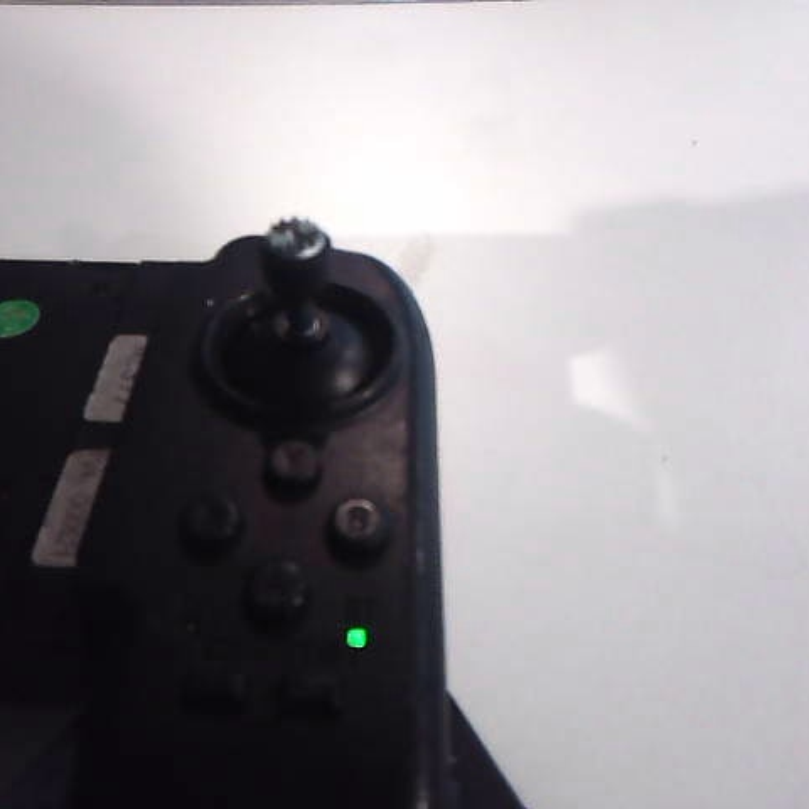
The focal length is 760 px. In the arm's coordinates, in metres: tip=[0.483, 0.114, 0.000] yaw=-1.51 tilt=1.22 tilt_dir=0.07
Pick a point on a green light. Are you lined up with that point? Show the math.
Green light: pixel (356, 636)
Where the gripper would land, going straight down: (273, 700)
Offset right in the picture ~ 0.010 m
Offset up in the picture ~ 0.002 m
Picture right, in the arm's axes = (cos(yaw), sin(yaw)) = (cos(-1.51), sin(-1.51)) = (0.061, -0.998)
Picture up, in the arm's axes = (-sin(yaw), cos(yaw)) = (0.998, 0.061)
Move = offset right * picture right + offset up * picture up = 0.010 * (0.061, -0.998) + 0.002 * (0.998, 0.061) = (0.003, -0.010) m
Goal = tip + move = (0.483, 0.114) + (0.003, -0.010) = (0.486, 0.104) m
Distance to move = sqrt(0.003**2 + (-0.010)**2) = 0.010 m
Lined up (within 0.02 m)? 0.010 < 0.02, so yes
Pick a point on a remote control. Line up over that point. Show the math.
Remote control: pixel (258, 568)
Where the gripper would land, going straight down: (273, 700)
Offset right in the picture ~ -0.001 m
Offset up in the picture ~ 0.010 m
Picture right, in the arm's axes = (cos(yaw), sin(yaw)) = (cos(-1.51), sin(-1.51)) = (0.061, -0.998)
Picture up, in the arm's axes = (-sin(yaw), cos(yaw)) = (0.998, 0.061)
Move = offset right * picture right + offset up * picture up = -0.001 * (0.061, -0.998) + 0.010 * (0.998, 0.061) = (0.010, 0.002) m
Goal = tip + move = (0.483, 0.114) + (0.010, 0.002) = (0.493, 0.116) m
Distance to move = sqrt(0.010**2 + 0.002**2) = 0.010 m
Already lined up (within 0.02 m)? 0.010 < 0.02, so yes
